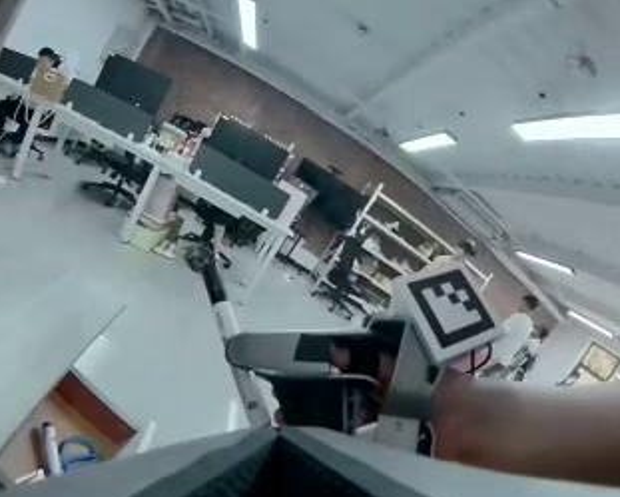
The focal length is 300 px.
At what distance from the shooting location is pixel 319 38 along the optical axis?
10.082 feet

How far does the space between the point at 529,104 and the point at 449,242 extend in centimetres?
293.2

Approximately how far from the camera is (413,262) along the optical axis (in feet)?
15.432

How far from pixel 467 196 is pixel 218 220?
4120mm

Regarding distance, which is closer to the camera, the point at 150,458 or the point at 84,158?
the point at 150,458

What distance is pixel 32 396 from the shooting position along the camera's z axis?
180mm

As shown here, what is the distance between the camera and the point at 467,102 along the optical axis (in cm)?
281.1

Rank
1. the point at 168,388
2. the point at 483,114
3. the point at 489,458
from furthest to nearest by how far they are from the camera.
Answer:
the point at 483,114 → the point at 168,388 → the point at 489,458

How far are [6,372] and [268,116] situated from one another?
4629 mm

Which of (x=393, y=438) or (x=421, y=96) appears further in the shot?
(x=421, y=96)

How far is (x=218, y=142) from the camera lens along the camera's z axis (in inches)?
80.83

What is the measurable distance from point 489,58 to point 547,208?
2363 millimetres

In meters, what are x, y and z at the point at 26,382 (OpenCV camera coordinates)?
(-0.258, 0.117, 0.186)

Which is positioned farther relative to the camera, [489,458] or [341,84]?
[341,84]

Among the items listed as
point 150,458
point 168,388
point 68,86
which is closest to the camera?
point 150,458

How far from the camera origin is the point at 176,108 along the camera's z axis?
4041 millimetres

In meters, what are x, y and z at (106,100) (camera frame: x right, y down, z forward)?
(-1.411, -1.106, 1.781)

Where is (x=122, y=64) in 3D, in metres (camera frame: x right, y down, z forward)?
(-1.330, -1.408, 1.820)

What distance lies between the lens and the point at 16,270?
1.053 meters

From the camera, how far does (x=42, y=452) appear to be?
0.217 metres

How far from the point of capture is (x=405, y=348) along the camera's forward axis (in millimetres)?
173

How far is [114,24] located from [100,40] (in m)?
0.304

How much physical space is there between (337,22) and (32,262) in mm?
3226
